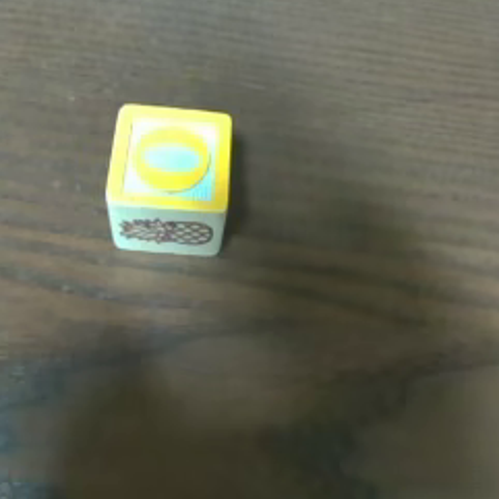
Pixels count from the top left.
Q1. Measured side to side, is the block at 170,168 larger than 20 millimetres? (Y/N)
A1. Y

